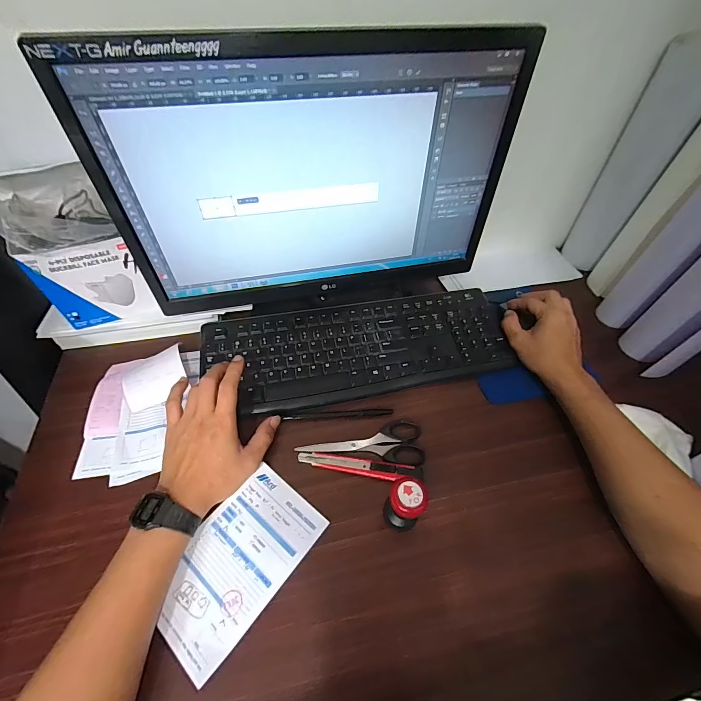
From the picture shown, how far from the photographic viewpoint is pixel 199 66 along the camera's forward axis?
0.278 m

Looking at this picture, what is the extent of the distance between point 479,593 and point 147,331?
0.548 meters

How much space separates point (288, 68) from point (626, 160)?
51.9 centimetres

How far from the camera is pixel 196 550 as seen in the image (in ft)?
1.142

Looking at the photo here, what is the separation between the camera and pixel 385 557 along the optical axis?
1.151 ft

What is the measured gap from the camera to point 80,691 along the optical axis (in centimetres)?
23.9

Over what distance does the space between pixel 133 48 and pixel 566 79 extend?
554 mm

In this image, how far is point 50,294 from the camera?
416 millimetres

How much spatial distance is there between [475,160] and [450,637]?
1.644ft

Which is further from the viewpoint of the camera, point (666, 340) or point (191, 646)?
point (666, 340)

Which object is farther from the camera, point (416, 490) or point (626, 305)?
point (626, 305)

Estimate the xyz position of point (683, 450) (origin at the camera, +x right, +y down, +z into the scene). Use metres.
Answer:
(0.406, 0.122, 0.414)

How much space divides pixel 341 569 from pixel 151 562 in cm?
17.6

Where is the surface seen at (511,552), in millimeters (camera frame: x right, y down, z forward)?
(172, 216, 363)

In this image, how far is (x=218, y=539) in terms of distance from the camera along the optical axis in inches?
13.95

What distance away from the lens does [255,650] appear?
0.302 metres

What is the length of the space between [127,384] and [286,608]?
32.2cm

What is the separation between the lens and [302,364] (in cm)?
46.7

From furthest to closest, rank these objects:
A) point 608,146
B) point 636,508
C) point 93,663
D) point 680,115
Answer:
point 608,146 > point 680,115 > point 636,508 > point 93,663

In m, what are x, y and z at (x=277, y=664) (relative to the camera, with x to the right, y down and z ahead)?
(-0.065, 0.279, 0.301)

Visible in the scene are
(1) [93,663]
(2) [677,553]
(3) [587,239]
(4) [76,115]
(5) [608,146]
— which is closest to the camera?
(1) [93,663]

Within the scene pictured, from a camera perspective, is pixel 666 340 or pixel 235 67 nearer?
pixel 235 67

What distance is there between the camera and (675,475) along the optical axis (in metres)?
0.346
